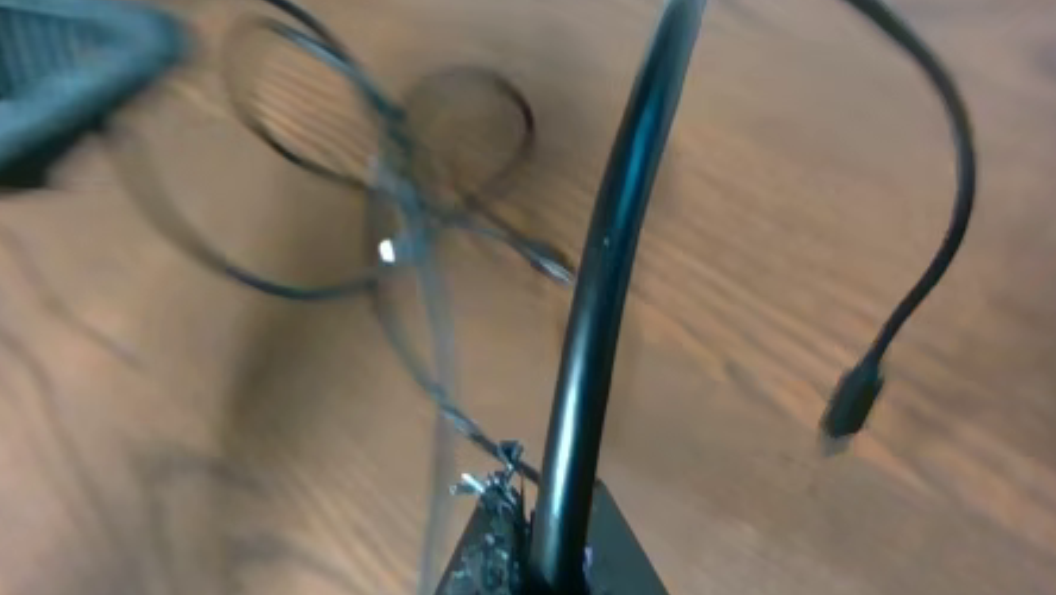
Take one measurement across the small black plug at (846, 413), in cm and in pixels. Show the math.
Actual size ~ 4.7 cm
Endpoints: (828, 450), (873, 361)
Size in the image = sqrt((873 - 828)**2 + (450 - 361)**2) = 100 px
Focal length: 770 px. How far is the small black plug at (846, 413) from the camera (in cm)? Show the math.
Depth = focal length * actual size / size in the image = 770 * 4.7 / 100 = 36.2 cm
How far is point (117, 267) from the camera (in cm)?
57.8
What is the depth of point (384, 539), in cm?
38.9
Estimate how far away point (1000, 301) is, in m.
0.35
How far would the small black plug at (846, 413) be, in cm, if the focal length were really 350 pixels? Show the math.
Depth = focal length * actual size / size in the image = 350 * 4.7 / 100 = 16.4 cm
